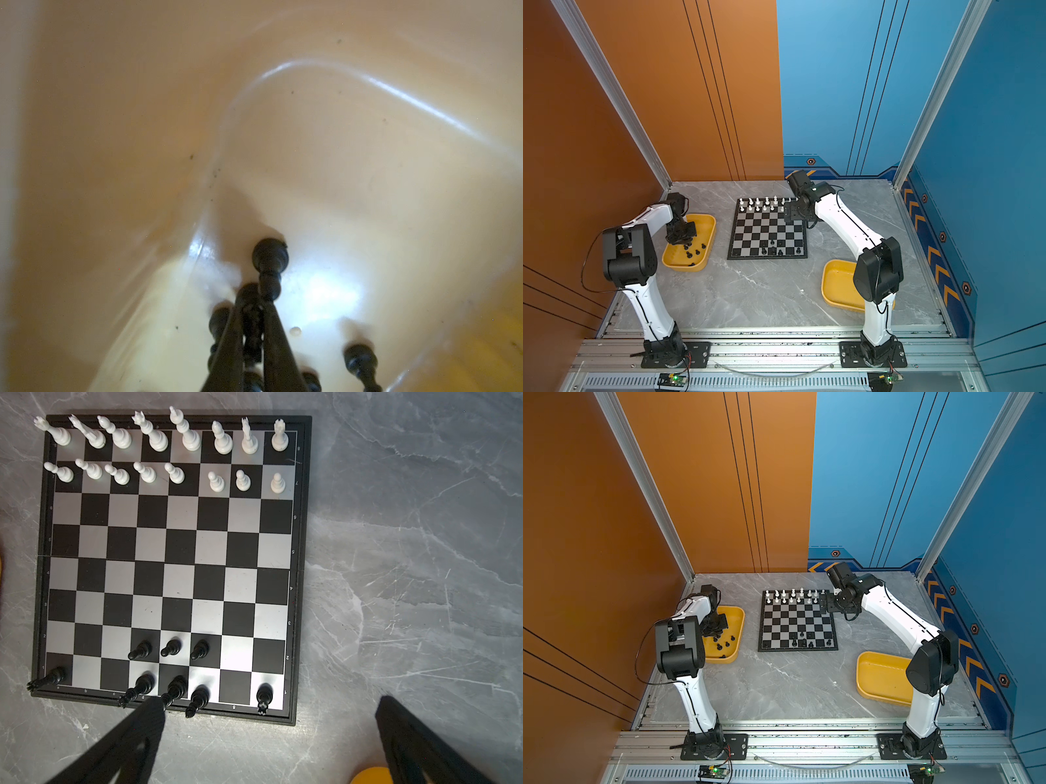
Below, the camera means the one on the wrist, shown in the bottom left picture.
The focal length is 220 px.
(1) Left or right: which way must the jaws travel to line up with the board at (173, 554)?
Solution: Left.
(2) how far ahead along the gripper direction is the board at (173, 554)
Solution: 17.7cm.
